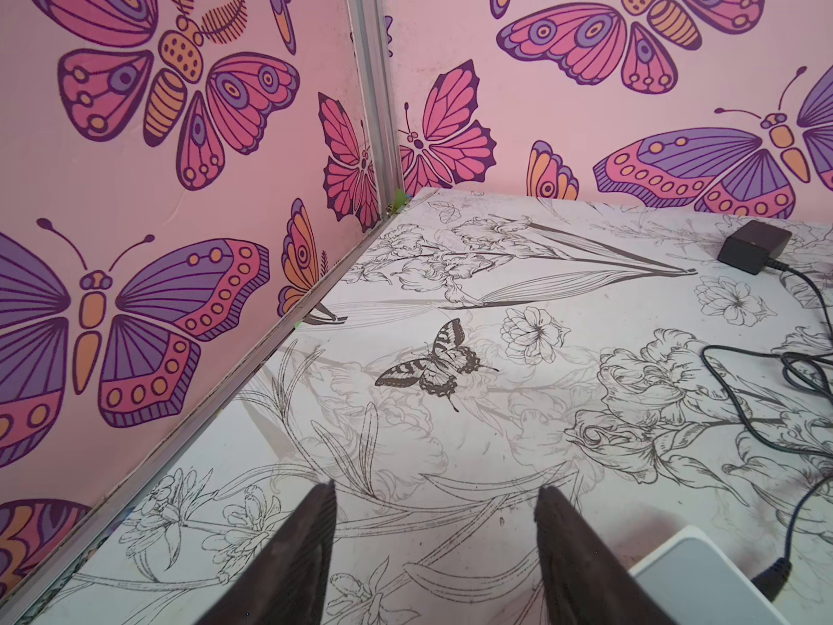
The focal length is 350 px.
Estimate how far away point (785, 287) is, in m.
0.310
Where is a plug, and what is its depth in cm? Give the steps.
Location: (757, 241)
Endpoints: (744, 271), (764, 222)
Size in the image = √((764 − 744)² + (271 − 222)²) = 53 px
Actual size ≈ 5.2 cm
Distance = focal length × actual size / size in the image = 350 × 5.2 / 53 = 34.3 cm
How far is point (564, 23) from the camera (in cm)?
38.8
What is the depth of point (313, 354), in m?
0.290
